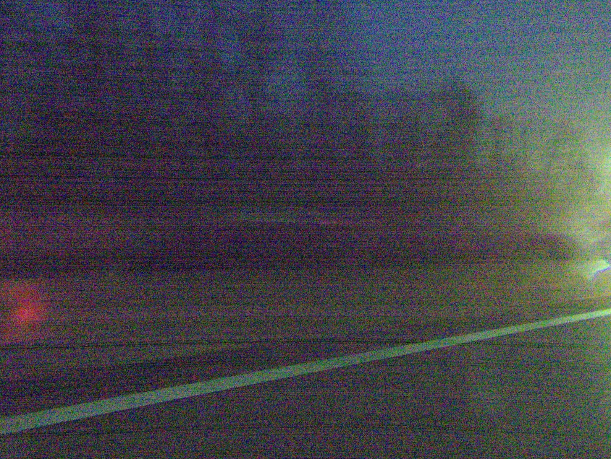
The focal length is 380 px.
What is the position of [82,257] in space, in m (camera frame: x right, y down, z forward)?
(-3.30, 0.41, 5.74)

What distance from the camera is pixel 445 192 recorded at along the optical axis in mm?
69714

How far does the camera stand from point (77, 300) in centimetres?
419

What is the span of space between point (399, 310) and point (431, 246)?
2.70 m

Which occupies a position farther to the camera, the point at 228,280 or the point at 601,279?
the point at 601,279

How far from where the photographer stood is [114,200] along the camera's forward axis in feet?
100

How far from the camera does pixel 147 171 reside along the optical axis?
125 feet

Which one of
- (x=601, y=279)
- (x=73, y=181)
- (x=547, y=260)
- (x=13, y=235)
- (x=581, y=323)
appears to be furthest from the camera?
(x=73, y=181)

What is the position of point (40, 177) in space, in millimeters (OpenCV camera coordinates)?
(-20445, -3821, 29989)

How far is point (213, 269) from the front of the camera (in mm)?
5170

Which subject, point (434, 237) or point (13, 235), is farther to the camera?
point (434, 237)

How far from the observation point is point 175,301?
4.69 meters

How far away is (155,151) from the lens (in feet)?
108

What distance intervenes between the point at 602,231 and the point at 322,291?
14.2 m

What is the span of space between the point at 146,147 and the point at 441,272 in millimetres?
30949

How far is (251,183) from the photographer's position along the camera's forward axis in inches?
1732

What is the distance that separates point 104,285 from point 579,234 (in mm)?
14850

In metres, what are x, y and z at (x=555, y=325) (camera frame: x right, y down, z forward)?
(4.34, 1.60, 6.34)

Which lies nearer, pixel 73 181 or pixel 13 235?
pixel 13 235

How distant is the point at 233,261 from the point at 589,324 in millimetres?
6102

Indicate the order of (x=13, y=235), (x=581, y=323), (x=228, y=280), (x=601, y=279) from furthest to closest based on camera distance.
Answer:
(x=601, y=279) > (x=581, y=323) > (x=13, y=235) > (x=228, y=280)

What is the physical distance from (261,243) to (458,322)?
3.83m

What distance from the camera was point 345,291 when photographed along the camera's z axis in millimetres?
5931
